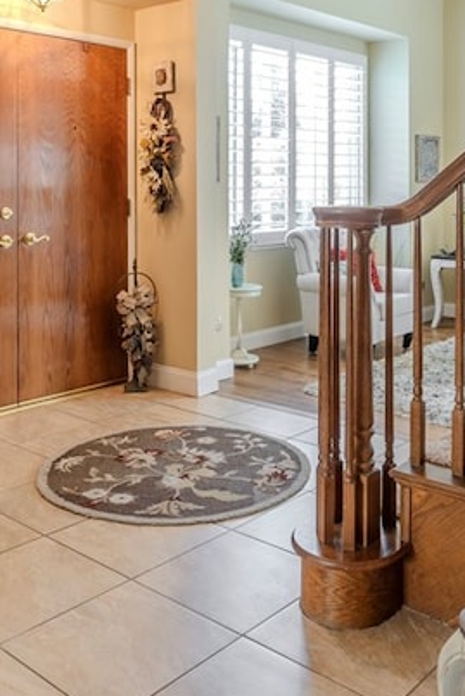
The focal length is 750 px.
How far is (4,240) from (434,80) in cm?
491

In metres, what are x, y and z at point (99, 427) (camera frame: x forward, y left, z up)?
(4.31, 0.73, -0.40)

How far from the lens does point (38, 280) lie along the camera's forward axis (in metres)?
4.58

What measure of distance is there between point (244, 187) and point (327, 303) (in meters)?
3.96

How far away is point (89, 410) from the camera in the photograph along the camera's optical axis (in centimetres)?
463

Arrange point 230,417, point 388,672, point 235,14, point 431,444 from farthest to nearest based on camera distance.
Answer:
1. point 235,14
2. point 230,417
3. point 431,444
4. point 388,672

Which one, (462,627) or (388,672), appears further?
(388,672)

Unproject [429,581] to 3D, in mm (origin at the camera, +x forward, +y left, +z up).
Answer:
(2424, -595, -674)

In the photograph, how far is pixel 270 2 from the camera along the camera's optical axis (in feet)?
18.0

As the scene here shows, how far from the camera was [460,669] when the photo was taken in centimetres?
160

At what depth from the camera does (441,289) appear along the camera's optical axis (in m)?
7.62

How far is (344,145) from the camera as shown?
23.2ft

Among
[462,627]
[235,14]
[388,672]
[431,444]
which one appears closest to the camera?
[462,627]

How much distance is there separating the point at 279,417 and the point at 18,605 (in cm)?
215

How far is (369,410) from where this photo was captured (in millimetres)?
2347

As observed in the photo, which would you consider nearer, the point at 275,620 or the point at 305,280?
the point at 275,620

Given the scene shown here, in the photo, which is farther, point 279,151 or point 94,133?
point 279,151

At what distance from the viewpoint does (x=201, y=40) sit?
14.6 ft

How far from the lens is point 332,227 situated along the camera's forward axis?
229 centimetres

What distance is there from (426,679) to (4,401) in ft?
10.1

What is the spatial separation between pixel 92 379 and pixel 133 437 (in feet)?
3.42

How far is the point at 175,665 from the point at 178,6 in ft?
12.1

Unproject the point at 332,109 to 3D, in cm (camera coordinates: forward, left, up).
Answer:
(682, -95, 227)
